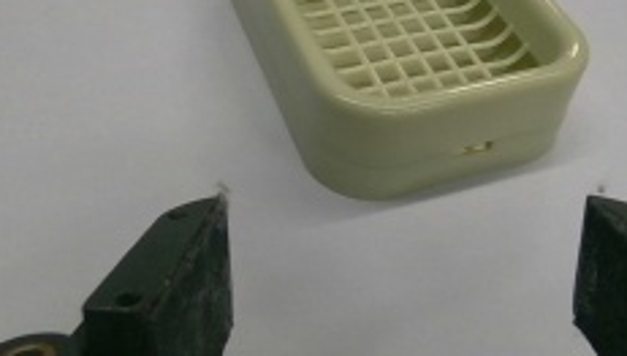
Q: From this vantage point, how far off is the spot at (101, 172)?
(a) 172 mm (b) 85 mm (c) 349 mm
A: (a) 172 mm
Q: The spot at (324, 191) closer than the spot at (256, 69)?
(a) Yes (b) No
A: (a) Yes
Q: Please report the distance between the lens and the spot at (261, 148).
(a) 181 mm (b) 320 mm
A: (a) 181 mm
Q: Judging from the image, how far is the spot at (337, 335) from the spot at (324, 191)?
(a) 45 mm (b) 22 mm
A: (a) 45 mm
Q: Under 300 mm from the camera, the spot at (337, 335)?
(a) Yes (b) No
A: (a) Yes
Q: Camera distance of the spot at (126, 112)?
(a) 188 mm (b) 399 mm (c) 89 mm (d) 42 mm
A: (a) 188 mm
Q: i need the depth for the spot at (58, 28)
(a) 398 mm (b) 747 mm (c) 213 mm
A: (c) 213 mm
